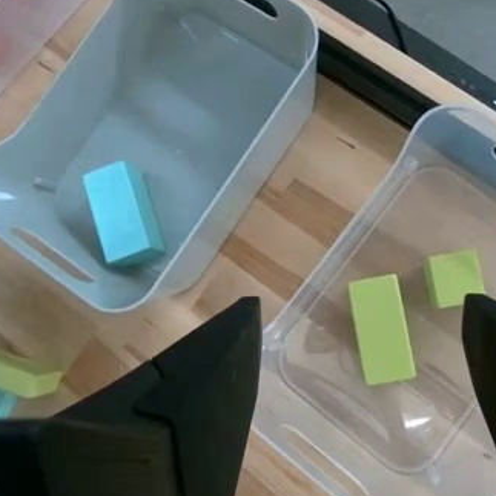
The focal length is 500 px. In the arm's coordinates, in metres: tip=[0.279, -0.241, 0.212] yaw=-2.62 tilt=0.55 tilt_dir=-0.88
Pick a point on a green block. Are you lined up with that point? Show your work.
Green block: pixel (384, 353)
Going straight down, the gripper lands at: (372, 318)
Offset right in the image ≈ 0.006 m
Offset up in the image ≈ -0.020 m
Image right, in the arm's axes = (cos(yaw), sin(yaw)) = (cos(-2.62), sin(-2.62)) = (-0.867, -0.498)
Image up, in the arm's axes = (-sin(yaw), cos(yaw)) = (0.498, -0.867)
Move = offset right × image right + offset up × image up = 0.006 × (-0.867, -0.498) + (-0.020) × (0.498, -0.867) = (-0.015, 0.014) m
Goal = tip + move = (0.279, -0.241) + (-0.015, 0.014) = (0.264, -0.227) m
Distance to move = √((-0.015)² + 0.014²) = 0.021 m
Lined up (within 0.02 m)? 0.021 ≥ 0.02, so no
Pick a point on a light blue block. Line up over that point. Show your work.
Light blue block: pixel (119, 198)
Going straight down, the gripper lands at: (372, 318)
Offset right in the image ≈ -0.159 m
Offset up in the image ≈ 0.074 m
Image right, in the arm's axes = (cos(yaw), sin(yaw)) = (cos(-2.62), sin(-2.62)) = (-0.867, -0.498)
Image up, in the arm's axes = (-sin(yaw), cos(yaw)) = (0.498, -0.867)
Move = offset right × image right + offset up × image up = -0.159 × (-0.867, -0.498) + 0.074 × (0.498, -0.867) = (0.175, 0.015) m
Goal = tip + move = (0.279, -0.241) + (0.175, 0.015) = (0.454, -0.226) m
Distance to move = √(0.175² + 0.015²) = 0.176 m
Already lined up (within 0.02 m)? 0.176 ≥ 0.02, so no
